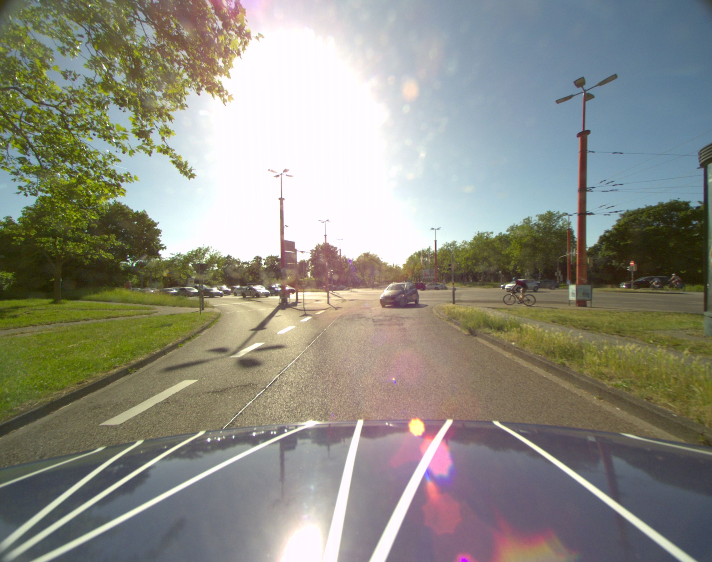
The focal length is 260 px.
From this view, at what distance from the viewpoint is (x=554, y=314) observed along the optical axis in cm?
1205

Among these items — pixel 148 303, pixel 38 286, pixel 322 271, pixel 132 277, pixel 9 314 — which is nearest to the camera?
pixel 9 314

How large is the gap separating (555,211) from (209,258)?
82283 millimetres

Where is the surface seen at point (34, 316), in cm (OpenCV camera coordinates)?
(-1611, 183, 1349)

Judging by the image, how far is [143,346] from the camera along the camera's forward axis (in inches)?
287

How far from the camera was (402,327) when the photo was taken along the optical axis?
31.7 ft

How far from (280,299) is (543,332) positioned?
26910 mm

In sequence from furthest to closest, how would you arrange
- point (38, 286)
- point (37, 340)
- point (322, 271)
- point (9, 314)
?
point (322, 271) > point (38, 286) > point (9, 314) > point (37, 340)

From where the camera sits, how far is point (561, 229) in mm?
59359

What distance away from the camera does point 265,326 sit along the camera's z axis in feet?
37.2

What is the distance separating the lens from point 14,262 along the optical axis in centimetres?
3002

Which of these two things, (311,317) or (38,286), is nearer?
(311,317)

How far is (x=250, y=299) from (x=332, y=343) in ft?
88.7

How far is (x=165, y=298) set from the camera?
83.5ft

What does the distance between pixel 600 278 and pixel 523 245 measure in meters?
16.6

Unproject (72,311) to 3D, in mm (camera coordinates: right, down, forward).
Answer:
(-17756, 1913, 16823)

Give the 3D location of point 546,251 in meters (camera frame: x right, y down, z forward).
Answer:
(43.58, -6.79, 59.37)

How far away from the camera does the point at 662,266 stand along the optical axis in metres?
45.7

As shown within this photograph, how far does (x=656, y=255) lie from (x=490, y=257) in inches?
1064

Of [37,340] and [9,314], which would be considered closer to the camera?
[37,340]

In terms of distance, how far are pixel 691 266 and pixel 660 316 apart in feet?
164

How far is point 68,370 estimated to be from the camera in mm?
5071

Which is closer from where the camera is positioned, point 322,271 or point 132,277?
point 132,277
